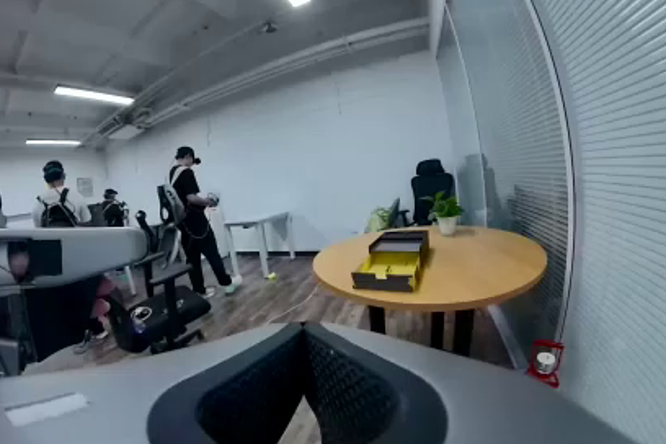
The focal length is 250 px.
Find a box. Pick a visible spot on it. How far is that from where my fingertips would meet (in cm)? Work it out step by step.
Where the fingertips would meet: pixel (291, 310), depth ~ 10.7 cm
Box: pixel (397, 258), depth ~ 90.7 cm
Ahead = object depth - fingertip depth = 90.7 - 10.7 = 80.0 cm
Right of the fingertips ~ 35.9 cm
Down from the fingertips ~ 19.5 cm
Straight-line distance = sqrt(ahead**2 + right**2 + down**2) = sqrt(80.0**2 + 35.9**2 + 19.5**2) = 89.8 cm
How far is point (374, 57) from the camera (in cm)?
310.8
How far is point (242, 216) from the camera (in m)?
4.170
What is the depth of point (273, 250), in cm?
399.1
